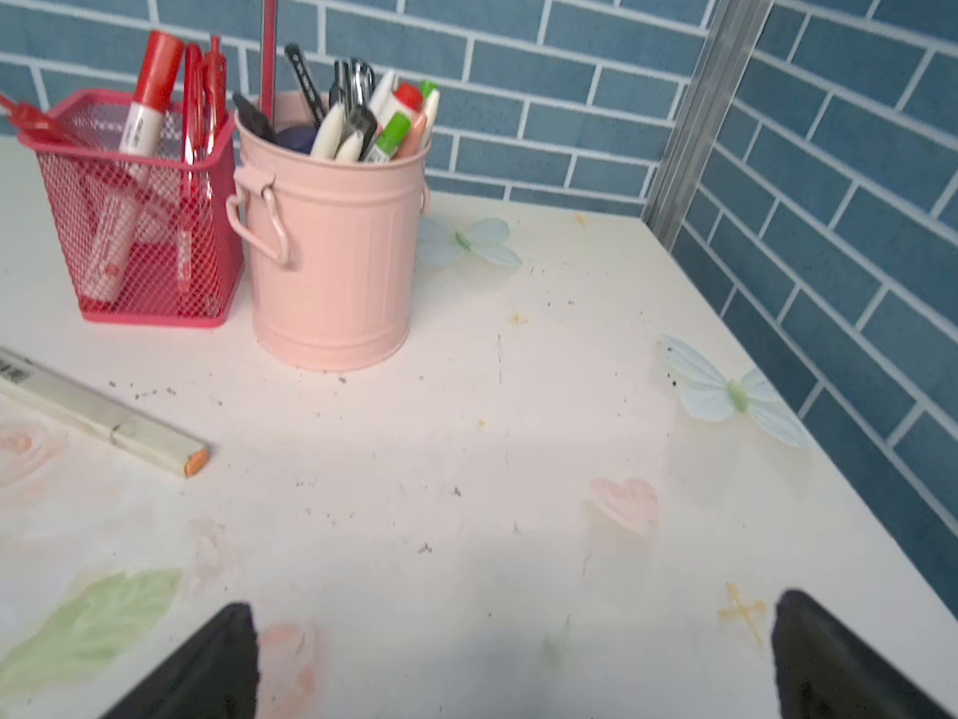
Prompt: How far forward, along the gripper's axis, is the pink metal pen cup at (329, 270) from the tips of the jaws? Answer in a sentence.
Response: The pink metal pen cup at (329, 270) lies ahead of the gripper tips, along the gripper axis, by 18.3 cm.

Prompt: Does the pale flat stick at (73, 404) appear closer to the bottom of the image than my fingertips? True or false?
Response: False.

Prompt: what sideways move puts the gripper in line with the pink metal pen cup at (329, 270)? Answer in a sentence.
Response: In the left-right direction, the pink metal pen cup at (329, 270) is displaced from the claw by 8.9 cm left.

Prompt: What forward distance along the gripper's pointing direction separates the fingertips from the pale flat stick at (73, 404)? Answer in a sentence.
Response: Along the tool axis, the pale flat stick at (73, 404) sits beyond the tool tip by 13.3 cm.

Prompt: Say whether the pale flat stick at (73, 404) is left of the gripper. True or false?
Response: True

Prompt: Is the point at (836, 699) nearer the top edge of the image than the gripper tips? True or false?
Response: False.

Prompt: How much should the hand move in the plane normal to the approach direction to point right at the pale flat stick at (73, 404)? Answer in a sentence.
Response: Aligning the claw with the pale flat stick at (73, 404) in the gripper's frame takes 19.8 cm left and 5.2 cm down.

